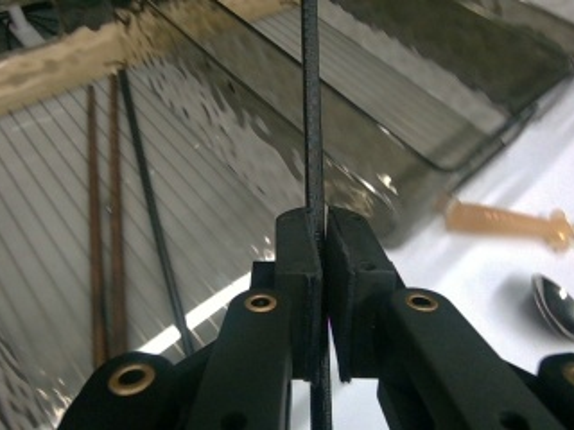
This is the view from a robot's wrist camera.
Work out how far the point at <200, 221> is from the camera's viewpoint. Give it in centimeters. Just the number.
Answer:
23.2
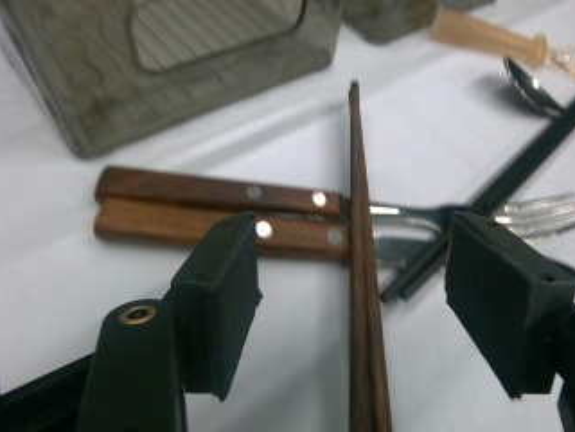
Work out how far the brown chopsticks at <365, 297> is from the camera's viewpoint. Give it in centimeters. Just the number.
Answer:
14.1
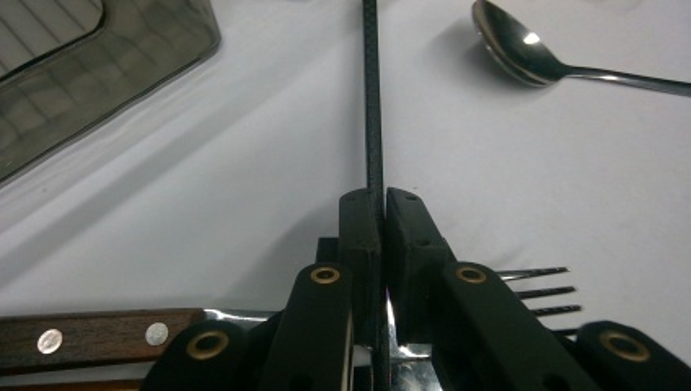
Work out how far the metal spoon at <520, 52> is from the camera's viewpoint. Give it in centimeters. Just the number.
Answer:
14.0
